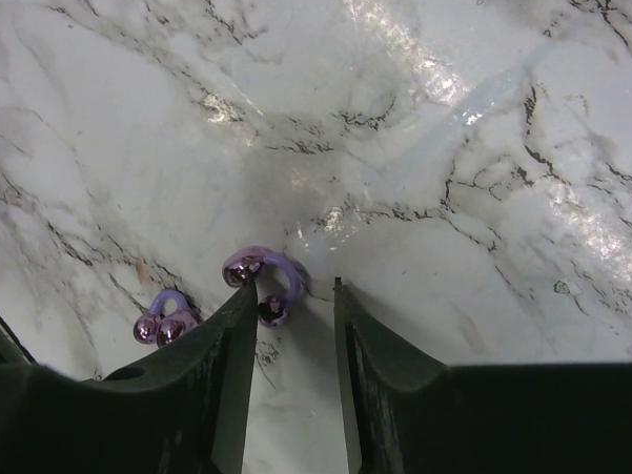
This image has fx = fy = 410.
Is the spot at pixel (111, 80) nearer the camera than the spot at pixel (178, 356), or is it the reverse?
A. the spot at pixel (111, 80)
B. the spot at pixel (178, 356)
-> B
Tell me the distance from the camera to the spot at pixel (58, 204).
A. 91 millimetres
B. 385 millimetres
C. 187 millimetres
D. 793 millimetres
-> C
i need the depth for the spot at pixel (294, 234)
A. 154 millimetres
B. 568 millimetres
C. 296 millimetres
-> A
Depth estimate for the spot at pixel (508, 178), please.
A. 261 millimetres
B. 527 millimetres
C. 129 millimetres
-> C
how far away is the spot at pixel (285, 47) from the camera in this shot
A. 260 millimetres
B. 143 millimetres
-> B
